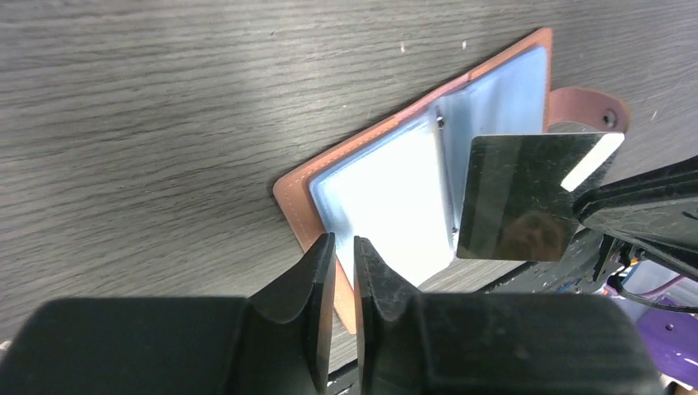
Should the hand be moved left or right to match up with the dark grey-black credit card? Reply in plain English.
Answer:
Right, as far as I can tell.
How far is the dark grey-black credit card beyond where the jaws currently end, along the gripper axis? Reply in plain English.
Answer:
Still 0.021 m.
